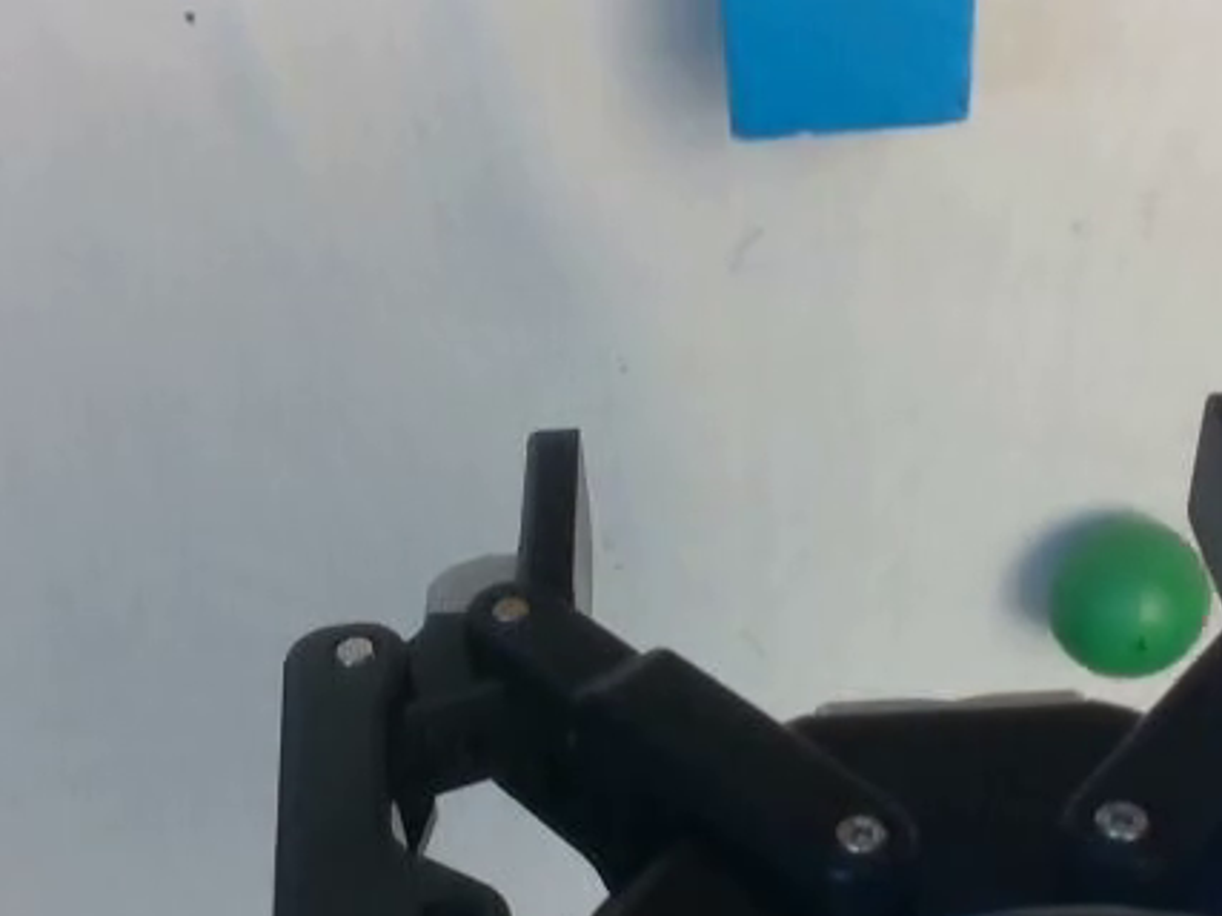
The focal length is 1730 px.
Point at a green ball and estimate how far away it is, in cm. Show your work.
Pixel: (1128, 591)
Edge pixels: (1087, 664), (1174, 533)
Size in pixels = sqrt((1174 - 1087)^2 + (664 - 533)^2) = 157 px
Real size: about 4.2 cm
Distance from the camera = focal length * real size / size in pixels = 1730 * 4.2 / 157 = 46.3 cm
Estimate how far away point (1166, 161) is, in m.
0.421
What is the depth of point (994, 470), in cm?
48.0
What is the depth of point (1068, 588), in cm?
47.5
